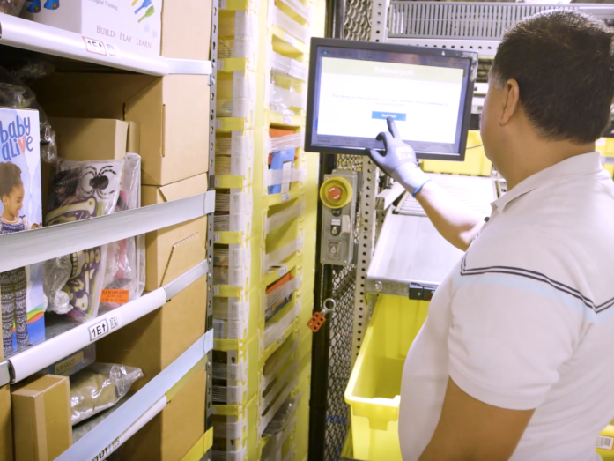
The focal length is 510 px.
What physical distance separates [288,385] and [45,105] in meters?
1.67

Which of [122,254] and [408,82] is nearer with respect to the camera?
[122,254]

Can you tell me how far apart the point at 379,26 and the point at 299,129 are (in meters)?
0.72

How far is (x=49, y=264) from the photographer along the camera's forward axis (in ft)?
3.64

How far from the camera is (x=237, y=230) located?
1.81m

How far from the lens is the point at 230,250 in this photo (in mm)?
1820

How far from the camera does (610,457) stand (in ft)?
4.49

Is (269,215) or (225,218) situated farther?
(269,215)

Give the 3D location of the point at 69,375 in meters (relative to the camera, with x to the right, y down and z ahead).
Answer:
(-0.59, 0.36, 1.30)

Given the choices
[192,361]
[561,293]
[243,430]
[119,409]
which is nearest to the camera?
[561,293]

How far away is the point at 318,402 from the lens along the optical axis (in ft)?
7.64

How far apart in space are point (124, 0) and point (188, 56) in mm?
276

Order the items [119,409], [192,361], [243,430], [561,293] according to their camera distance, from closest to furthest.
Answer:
[561,293] < [119,409] < [192,361] < [243,430]

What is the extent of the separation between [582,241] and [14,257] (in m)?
0.96

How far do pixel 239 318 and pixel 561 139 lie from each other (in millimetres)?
1257

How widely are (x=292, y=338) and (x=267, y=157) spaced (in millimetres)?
1030

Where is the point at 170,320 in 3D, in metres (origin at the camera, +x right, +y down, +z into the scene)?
(-0.37, 0.25, 1.43)

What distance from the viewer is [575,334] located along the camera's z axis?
0.87 m

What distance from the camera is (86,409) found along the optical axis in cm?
121

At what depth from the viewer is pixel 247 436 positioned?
6.55 ft

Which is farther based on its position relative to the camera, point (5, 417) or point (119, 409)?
point (119, 409)

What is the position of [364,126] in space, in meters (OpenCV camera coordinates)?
(0.20, -0.36, 1.74)

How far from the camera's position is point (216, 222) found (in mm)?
1838
